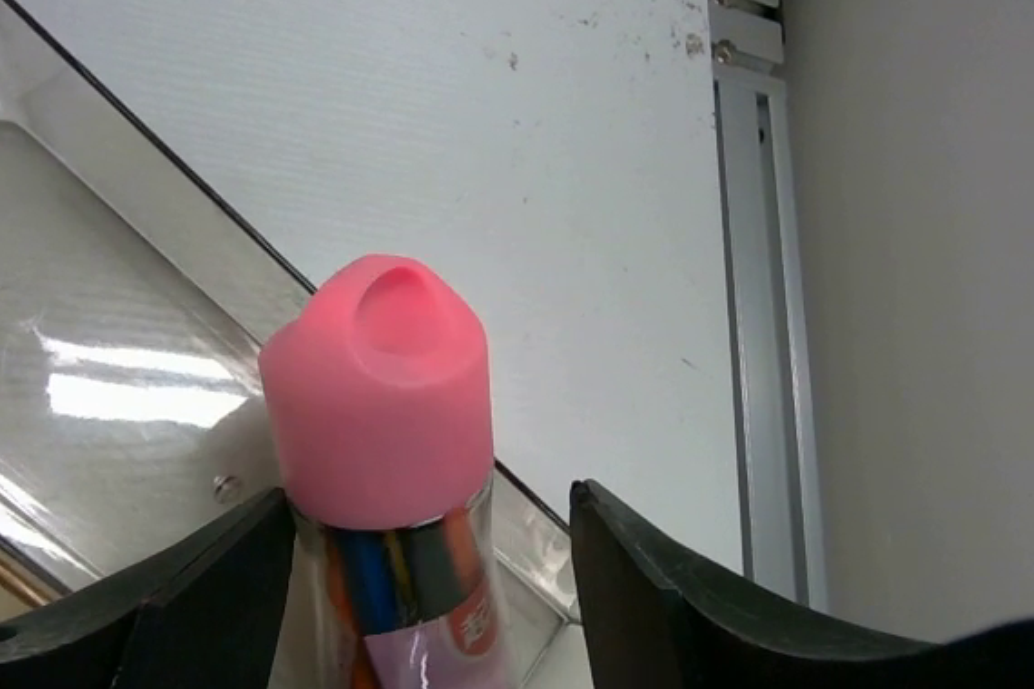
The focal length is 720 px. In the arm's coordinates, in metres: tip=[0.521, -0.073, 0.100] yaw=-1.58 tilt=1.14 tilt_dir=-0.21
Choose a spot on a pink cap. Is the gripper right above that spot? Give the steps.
Pink cap: pixel (374, 379)
Where the gripper would land: (431, 500)
Gap right in the image ≈ -0.019 m
Gap up in the image ≈ 0.019 m
Image right, in the arm's axes = (cos(yaw), sin(yaw)) = (cos(-1.58), sin(-1.58)) = (-0.009, -1.000)
Image up, in the arm's axes = (-sin(yaw), cos(yaw)) = (1.000, -0.009)
Move = gap right * image right + gap up * image up = -0.019 * (-0.009, -1.000) + 0.019 * (1.000, -0.009) = (0.019, 0.019) m
New position = tip + move = (0.521, -0.073) + (0.019, 0.019) = (0.540, -0.054) m
Distance to move = sqrt(0.019^2 + 0.019^2) = 0.027 m
Lined up (within 0.02 m)? 0.027 >= 0.02, so no
